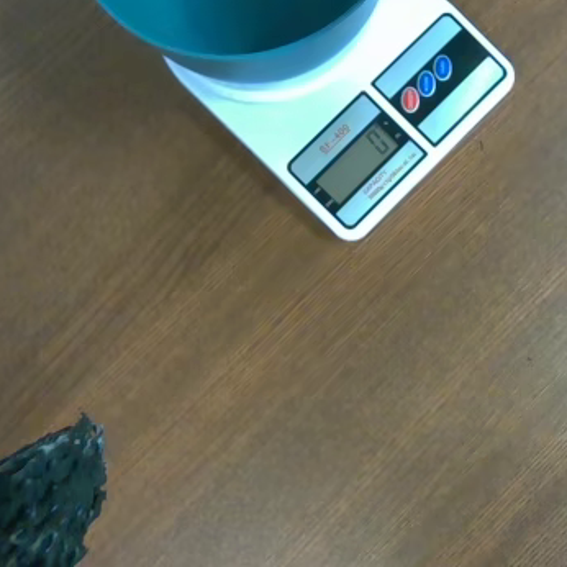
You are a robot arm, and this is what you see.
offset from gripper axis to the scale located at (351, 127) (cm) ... left: 0.4 and up: 0.9
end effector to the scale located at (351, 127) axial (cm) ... 26.1
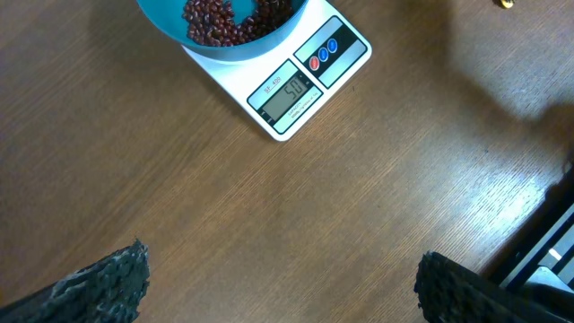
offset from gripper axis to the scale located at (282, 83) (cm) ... left: 0.6 and up: 0.8
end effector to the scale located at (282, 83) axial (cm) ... 25.7
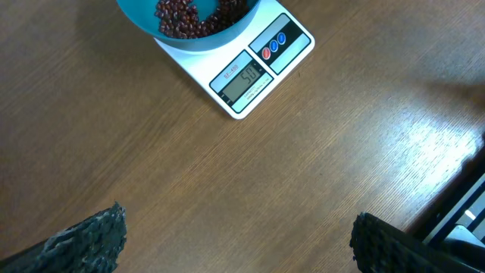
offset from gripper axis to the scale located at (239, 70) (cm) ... left: 0.4 and up: 0.8
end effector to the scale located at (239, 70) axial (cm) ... 25.7
